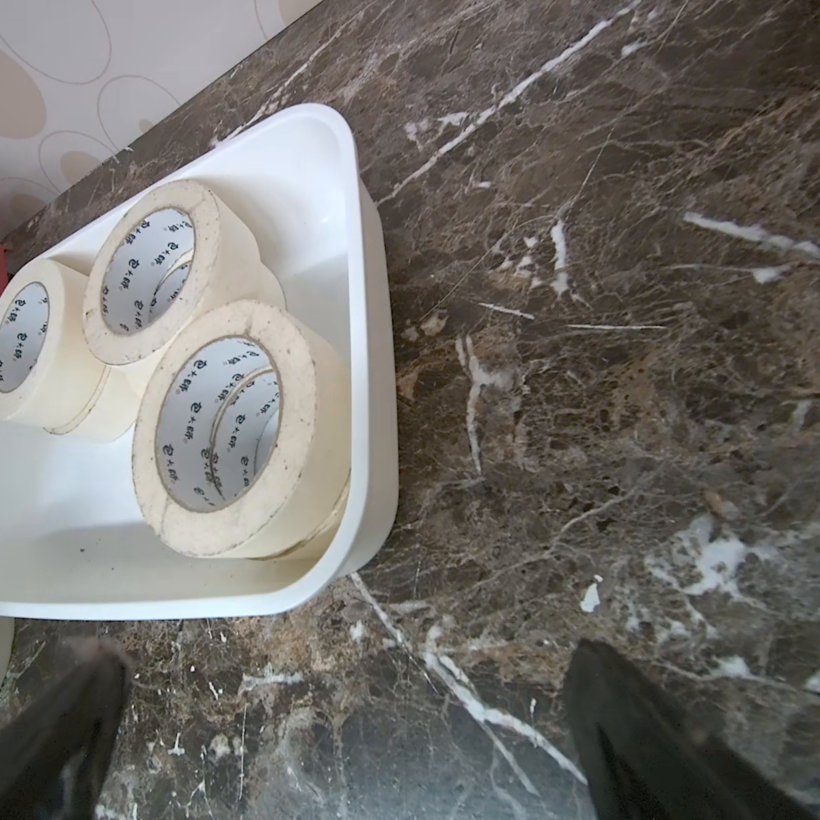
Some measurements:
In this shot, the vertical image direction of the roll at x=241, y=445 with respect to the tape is down.
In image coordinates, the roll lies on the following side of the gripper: left.
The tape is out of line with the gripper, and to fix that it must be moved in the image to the right.
